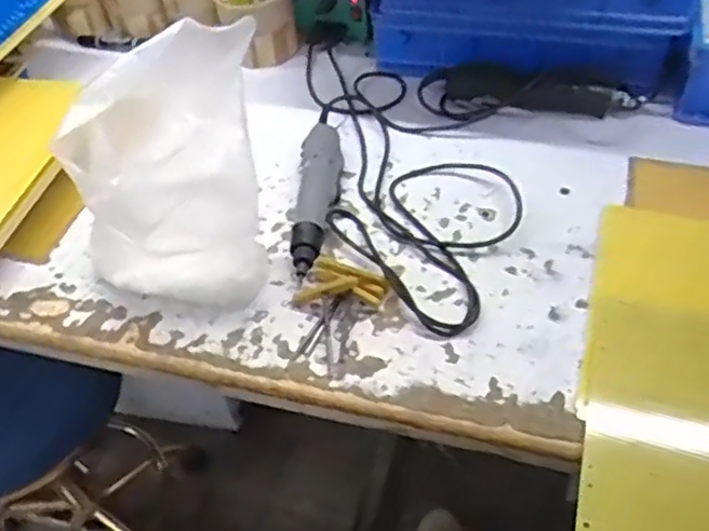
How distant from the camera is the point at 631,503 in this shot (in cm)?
51.7

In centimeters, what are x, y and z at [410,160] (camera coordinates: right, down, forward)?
(6.1, -11.6, 77.2)

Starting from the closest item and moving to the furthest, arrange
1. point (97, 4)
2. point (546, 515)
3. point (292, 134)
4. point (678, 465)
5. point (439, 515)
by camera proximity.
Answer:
point (678, 465)
point (292, 134)
point (97, 4)
point (439, 515)
point (546, 515)

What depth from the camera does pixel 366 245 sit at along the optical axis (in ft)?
2.273

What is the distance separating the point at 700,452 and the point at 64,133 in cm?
54.2

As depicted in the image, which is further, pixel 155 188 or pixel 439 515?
pixel 439 515

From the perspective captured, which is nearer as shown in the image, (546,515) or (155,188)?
(155,188)

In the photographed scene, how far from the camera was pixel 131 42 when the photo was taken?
942 mm

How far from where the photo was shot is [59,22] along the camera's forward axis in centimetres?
96.0

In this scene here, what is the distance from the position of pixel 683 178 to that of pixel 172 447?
3.238ft

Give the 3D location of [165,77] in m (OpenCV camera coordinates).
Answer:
(-0.148, -0.148, 0.553)

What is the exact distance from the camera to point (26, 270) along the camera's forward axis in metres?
0.714

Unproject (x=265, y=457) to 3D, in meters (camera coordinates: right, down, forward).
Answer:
(-0.164, 0.353, 1.297)

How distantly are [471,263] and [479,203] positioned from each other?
3.17 inches

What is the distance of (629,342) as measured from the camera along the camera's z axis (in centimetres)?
60.1

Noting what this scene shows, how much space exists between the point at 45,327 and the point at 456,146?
0.461 m

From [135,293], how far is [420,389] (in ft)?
0.938

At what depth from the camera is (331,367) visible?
2.023ft

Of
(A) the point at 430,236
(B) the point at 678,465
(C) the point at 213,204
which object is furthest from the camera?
(A) the point at 430,236

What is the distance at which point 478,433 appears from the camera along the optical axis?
571mm

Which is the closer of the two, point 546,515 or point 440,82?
point 440,82

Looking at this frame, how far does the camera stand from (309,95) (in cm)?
86.6

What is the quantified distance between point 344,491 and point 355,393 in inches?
29.62
